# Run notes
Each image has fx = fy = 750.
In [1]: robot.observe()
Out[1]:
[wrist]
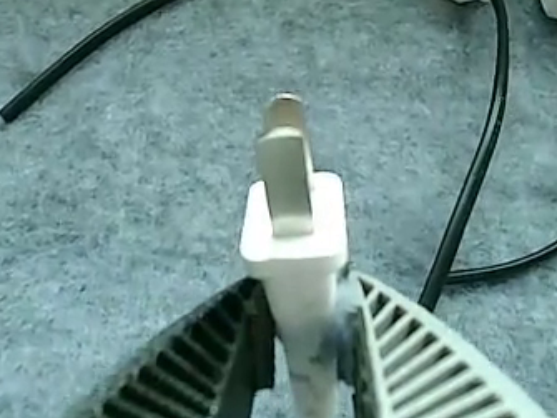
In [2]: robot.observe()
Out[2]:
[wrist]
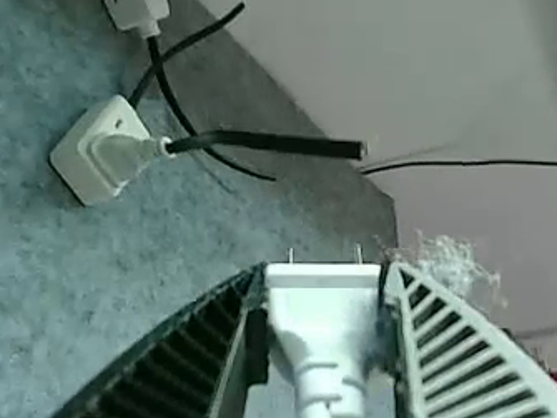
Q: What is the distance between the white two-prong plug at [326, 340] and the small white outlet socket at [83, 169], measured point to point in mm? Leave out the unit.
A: 241
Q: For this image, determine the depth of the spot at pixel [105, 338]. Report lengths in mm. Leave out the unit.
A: 354
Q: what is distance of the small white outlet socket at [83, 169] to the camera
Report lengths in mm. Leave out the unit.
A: 342
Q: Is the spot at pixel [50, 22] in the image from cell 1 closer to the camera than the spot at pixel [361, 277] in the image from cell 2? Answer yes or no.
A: No
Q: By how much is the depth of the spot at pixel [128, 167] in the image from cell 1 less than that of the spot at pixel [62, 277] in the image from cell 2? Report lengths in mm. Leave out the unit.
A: 118
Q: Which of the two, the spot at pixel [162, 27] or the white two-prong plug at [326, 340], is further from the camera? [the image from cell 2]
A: spot at pixel [162, 27]
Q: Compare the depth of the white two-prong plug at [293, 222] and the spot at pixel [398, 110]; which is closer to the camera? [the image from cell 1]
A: white two-prong plug at [293, 222]
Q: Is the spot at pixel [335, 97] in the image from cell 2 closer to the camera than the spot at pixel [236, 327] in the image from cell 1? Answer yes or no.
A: No
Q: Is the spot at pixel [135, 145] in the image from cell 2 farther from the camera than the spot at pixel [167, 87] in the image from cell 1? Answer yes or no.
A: Yes
